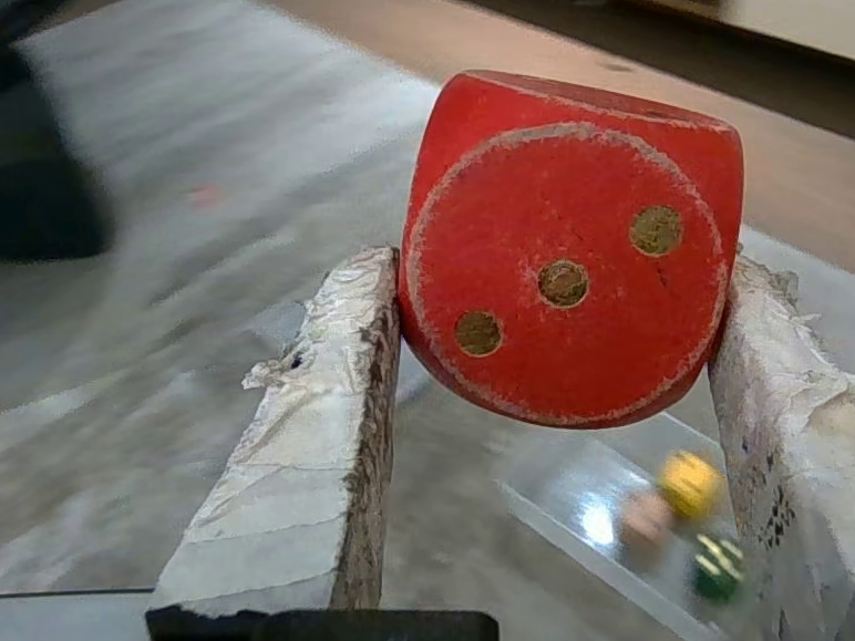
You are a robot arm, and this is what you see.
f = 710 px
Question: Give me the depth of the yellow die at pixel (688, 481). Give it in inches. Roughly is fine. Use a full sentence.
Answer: The yellow die at pixel (688, 481) appears at a camera distance of 29 inches.

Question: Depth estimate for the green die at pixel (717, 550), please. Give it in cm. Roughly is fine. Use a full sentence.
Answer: The green die at pixel (717, 550) lies at roughly 68 centimeters from the camera.

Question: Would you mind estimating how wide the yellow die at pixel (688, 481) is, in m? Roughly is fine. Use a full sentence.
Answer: To grasp the yellow die at pixel (688, 481), the gripper must open about 0.06 meters.

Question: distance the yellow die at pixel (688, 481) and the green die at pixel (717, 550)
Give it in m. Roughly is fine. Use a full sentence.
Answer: As the crow flies, the yellow die at pixel (688, 481) to the green die at pixel (717, 550) is 0.08 meters.

